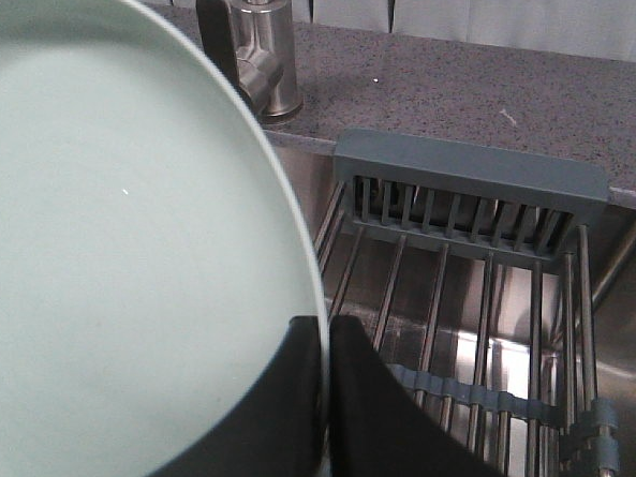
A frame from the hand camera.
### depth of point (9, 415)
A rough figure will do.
6 inches

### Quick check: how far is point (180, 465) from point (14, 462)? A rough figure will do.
5 inches

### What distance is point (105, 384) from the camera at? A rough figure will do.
6 inches

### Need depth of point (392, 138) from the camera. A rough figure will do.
16 inches

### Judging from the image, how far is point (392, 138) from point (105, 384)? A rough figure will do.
12 inches

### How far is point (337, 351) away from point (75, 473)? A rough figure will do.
4 inches

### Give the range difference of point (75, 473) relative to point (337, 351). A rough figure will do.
2 inches

